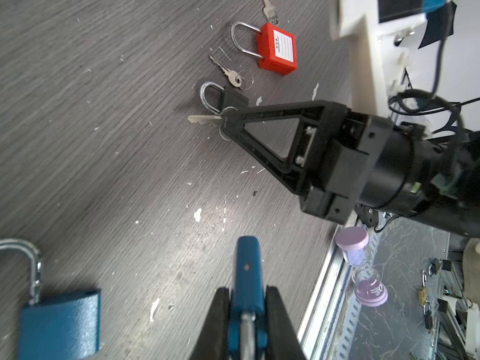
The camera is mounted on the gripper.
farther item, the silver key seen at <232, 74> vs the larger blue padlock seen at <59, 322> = silver key
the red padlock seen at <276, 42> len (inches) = 3.1
